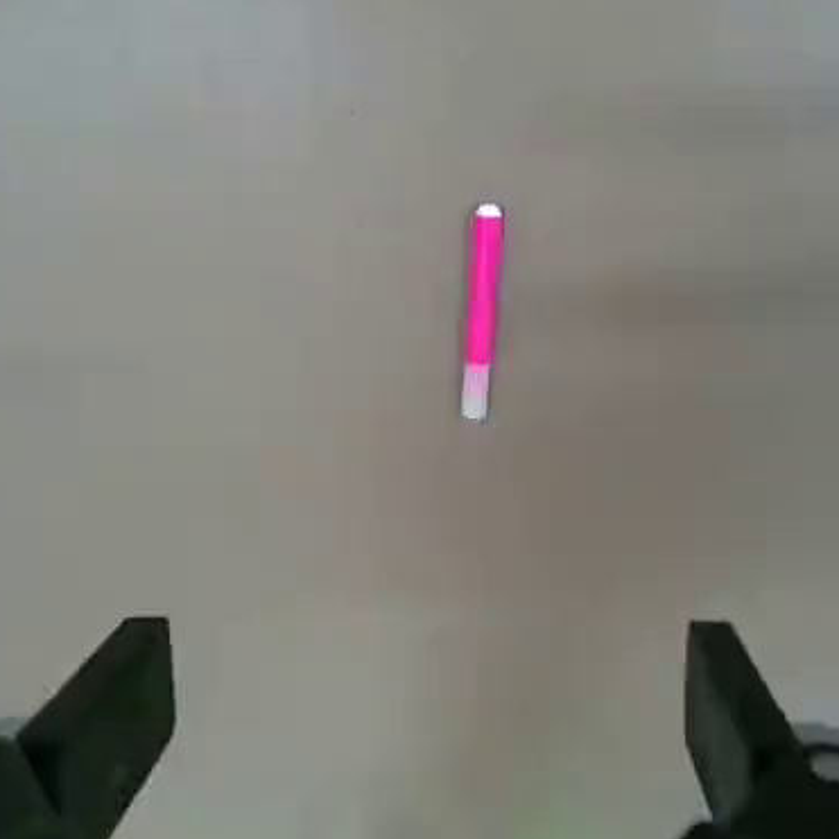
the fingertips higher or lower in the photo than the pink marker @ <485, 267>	lower
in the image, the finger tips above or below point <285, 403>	below
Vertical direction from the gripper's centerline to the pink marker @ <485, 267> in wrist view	up
